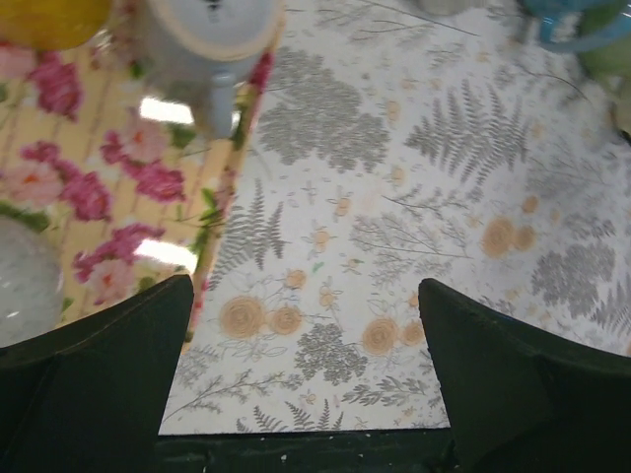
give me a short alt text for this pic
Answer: robot gripper above a table with floral patterns
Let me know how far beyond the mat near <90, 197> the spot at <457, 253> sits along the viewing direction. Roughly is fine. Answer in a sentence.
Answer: That's about 0.14 meters.
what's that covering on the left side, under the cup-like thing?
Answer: it's a yellowish striped mat or tray with pink flowers printed on it.
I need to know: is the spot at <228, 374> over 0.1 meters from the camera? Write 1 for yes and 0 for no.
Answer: 1
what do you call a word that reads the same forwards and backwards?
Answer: a palindrome
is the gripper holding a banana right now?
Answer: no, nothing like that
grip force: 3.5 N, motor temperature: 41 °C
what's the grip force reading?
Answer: the grip force is 3.5 N.
